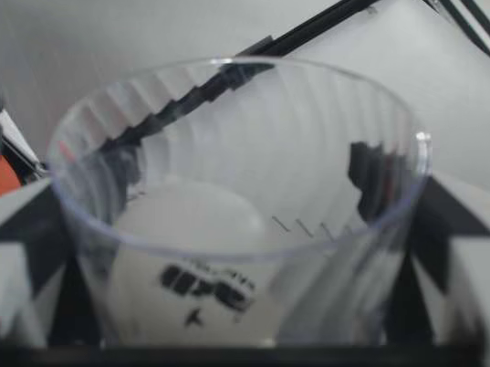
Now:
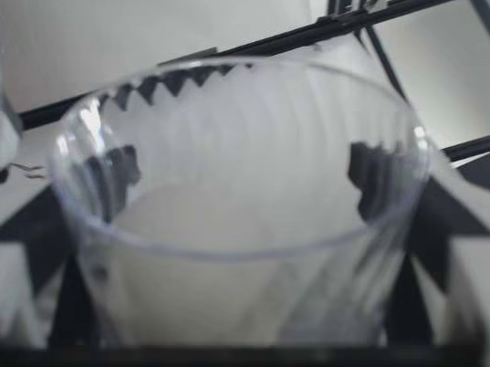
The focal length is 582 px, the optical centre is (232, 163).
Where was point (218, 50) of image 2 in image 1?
[273, 38]
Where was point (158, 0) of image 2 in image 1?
[203, 4]
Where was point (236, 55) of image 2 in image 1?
[291, 38]
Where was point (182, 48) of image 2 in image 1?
[237, 45]
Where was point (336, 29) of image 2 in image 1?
out of view
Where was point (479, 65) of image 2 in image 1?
out of view
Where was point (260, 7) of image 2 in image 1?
out of view
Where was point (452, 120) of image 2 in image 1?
out of view
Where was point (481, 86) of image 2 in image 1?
out of view
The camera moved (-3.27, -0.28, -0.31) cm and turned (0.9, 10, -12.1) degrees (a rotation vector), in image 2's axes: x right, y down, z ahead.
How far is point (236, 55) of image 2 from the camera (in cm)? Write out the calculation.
Same point in image 1: (291, 38)
Lens distortion: small
With the camera's turn undone = (291, 38) rotated by (-0.9, -10, 12.1) degrees = (214, 53)
Shift in x = 214 − 236 = -22 px
Pixels from centre = 214 − 232 = -18 px
Depth = (focal length × move right − pixels from centre × move ahead) / shift = (582 × (-3.27) − (-18) × (-0.31)) / (-22) = (-1903.14 − 5.58) / (-22) = -1908.72 / (-22) = 86.8 cm
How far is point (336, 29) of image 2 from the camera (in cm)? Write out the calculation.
Same point in image 1: out of view, so can't triangulate
Depth ≈ 86.2 cm
